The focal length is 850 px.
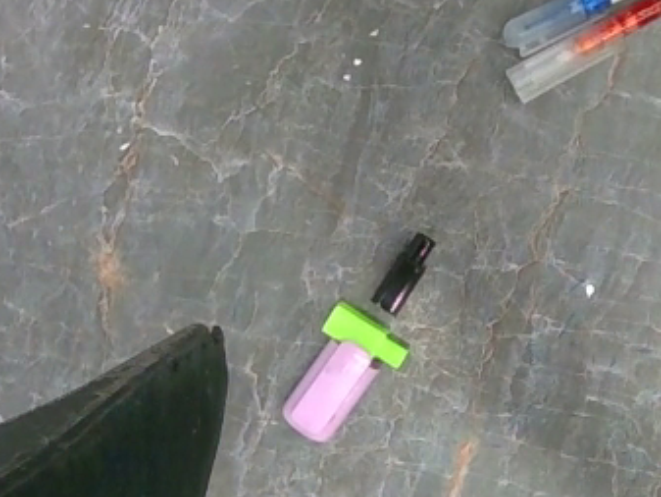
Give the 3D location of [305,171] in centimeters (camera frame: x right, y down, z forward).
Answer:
(-0.9, -3.1, 35.4)

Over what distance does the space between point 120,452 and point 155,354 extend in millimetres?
22

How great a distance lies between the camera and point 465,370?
34.9cm

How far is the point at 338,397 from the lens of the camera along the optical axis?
34.3 cm

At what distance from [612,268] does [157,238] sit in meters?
0.188

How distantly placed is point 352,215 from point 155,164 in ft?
0.274

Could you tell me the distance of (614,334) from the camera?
0.336m

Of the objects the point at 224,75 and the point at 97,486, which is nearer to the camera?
the point at 97,486

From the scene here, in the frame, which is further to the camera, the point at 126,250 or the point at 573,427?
the point at 126,250

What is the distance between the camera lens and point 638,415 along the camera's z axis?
337mm

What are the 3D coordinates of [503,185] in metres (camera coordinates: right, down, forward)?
(0.071, -0.026, 0.339)

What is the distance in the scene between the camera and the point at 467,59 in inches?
13.27

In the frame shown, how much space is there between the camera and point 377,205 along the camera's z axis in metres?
0.350

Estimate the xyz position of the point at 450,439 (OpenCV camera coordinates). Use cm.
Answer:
(5.1, 7.9, 35.3)

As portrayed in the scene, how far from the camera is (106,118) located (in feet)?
1.206

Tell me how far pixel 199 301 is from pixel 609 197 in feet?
0.573

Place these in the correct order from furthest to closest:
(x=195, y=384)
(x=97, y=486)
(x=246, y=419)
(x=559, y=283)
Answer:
(x=246, y=419) > (x=559, y=283) > (x=195, y=384) > (x=97, y=486)

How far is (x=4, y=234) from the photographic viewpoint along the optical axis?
38.0cm

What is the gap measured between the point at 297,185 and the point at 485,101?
84mm

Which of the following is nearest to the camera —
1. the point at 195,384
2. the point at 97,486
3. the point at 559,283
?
the point at 97,486

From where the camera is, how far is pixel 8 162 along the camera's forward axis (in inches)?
14.84

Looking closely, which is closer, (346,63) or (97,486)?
(97,486)

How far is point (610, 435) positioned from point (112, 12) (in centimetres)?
26.8
